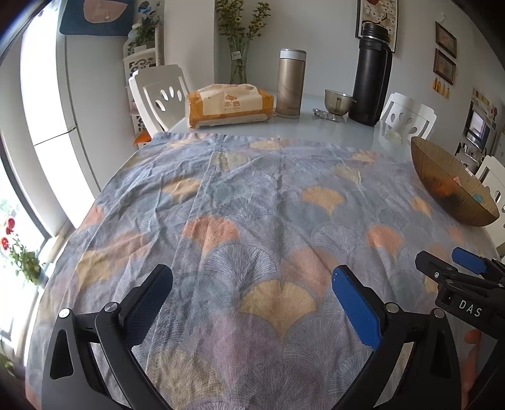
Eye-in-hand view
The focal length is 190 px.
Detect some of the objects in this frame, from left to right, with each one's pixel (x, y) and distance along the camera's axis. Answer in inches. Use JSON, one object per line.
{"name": "white chair", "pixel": [159, 93], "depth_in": 20.2}
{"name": "orange tissue pack", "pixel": [214, 104], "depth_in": 14.2}
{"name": "glass flower vase", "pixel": [239, 47], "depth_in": 26.2}
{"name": "patterned tablecloth", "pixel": [252, 232], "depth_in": 7.1}
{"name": "beige tumbler", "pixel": [292, 63], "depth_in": 14.6}

